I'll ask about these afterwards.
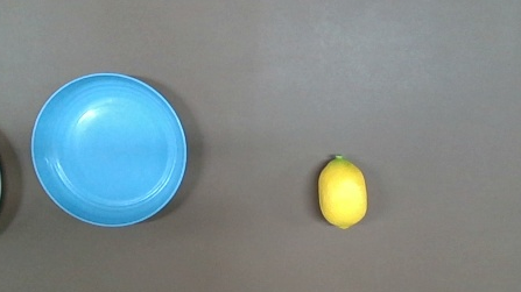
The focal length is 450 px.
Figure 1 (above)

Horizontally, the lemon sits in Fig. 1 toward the right.
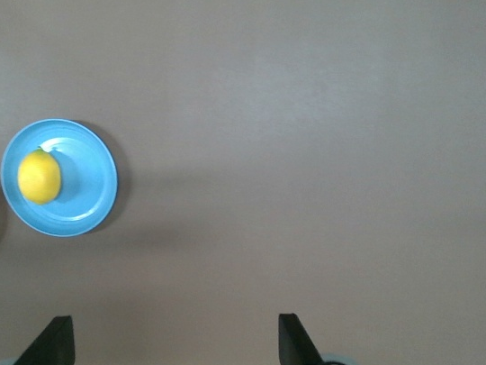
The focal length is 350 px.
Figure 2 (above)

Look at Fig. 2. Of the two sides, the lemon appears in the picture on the left.
